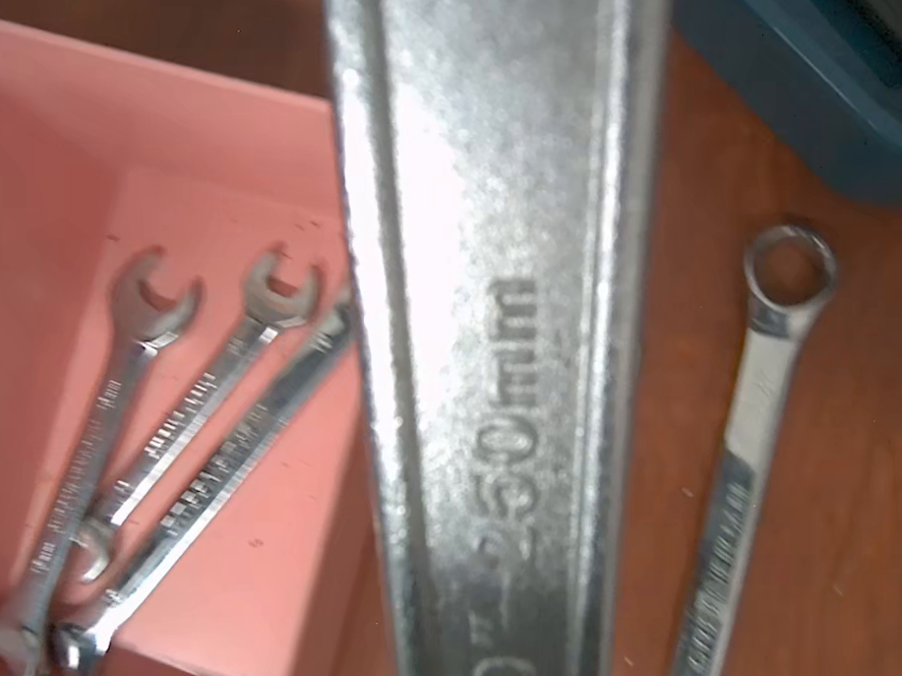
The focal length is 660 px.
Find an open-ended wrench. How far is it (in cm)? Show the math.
Location: (271, 311)
Endpoints: (85, 582), (281, 292)
Apparent size = √((281 − 85)² + (582 − 292)²) = 350 px
True size ≈ 13.3 cm
Depth = focal length × true size / apparent size = 660 × 13.3 / 350 = 25.1 cm
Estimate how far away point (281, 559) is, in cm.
26.5
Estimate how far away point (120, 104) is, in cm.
22.3
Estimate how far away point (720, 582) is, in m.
0.249
